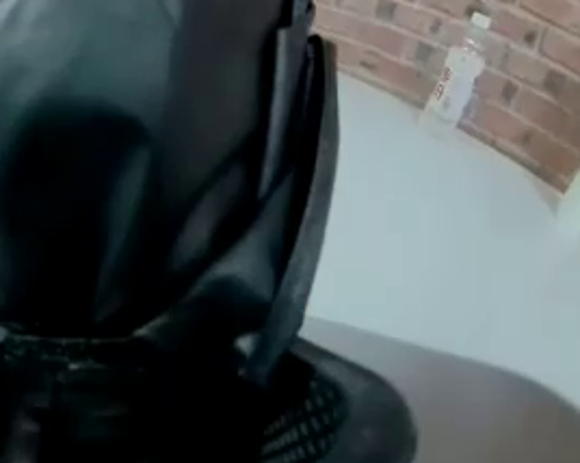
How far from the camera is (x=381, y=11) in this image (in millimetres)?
631

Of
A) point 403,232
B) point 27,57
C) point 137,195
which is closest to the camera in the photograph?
point 27,57

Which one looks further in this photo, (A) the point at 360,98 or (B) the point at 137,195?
(A) the point at 360,98

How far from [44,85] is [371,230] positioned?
0.391 m

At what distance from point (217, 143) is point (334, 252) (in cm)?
30.9

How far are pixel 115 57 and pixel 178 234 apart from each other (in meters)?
0.042

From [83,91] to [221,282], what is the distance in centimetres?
5.3

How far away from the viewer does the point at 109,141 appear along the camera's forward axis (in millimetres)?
56

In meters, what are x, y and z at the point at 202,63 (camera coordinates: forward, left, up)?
(0.059, 0.016, 0.034)

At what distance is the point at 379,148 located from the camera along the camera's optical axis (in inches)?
21.55

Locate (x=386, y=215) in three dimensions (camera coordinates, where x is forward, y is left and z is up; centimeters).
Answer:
(43.8, -11.9, 1.8)

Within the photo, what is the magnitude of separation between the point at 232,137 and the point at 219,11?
28mm

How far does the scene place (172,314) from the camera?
0.079m

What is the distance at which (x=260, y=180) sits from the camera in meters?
0.081

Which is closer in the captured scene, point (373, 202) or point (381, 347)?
point (381, 347)

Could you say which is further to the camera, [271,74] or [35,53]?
[271,74]

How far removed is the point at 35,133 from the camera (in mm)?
49

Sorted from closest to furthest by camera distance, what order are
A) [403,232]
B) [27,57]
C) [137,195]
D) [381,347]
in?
[27,57], [137,195], [381,347], [403,232]

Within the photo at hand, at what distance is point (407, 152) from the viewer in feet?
1.853

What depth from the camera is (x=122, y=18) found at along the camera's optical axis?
47 mm

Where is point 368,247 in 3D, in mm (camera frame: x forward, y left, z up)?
(390, -86, -18)

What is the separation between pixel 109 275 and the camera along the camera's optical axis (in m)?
0.069
